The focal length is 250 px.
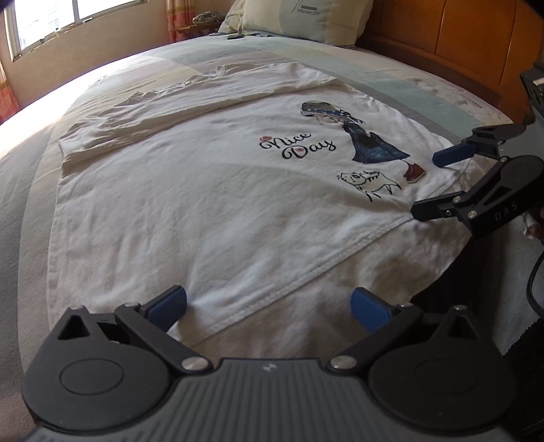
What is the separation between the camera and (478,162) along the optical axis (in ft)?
0.85

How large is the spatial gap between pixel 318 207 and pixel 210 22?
1.97 meters

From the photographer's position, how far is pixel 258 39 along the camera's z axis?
32.75 inches

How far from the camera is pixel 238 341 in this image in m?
0.13

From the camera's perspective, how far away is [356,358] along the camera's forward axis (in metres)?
0.06

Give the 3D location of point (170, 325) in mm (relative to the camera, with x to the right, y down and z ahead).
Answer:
(-51, 49, 116)

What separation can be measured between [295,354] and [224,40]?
126.6cm

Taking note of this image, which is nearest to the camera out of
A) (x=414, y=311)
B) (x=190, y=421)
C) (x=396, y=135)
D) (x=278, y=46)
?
(x=190, y=421)

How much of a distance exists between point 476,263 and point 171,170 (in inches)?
11.84

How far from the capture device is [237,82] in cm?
39.1

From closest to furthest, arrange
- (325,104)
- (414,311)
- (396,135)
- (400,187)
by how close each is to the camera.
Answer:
(414,311), (400,187), (396,135), (325,104)

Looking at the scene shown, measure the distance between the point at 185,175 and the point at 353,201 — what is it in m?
0.15

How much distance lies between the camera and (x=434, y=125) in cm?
31.6

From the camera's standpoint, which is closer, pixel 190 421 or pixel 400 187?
pixel 190 421

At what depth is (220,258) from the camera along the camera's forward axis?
0.539 feet

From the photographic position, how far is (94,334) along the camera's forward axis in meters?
0.07

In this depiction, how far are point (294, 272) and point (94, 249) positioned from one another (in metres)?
0.16

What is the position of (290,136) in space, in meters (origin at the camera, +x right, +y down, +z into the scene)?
(0.023, -0.102, 0.266)

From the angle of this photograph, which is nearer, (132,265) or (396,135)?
(132,265)

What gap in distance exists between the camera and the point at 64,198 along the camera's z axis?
7.97 inches

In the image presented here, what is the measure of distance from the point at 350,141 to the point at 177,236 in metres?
0.20

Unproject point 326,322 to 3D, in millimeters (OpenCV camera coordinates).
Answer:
(34, 56, 142)

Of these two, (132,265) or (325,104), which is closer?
(132,265)
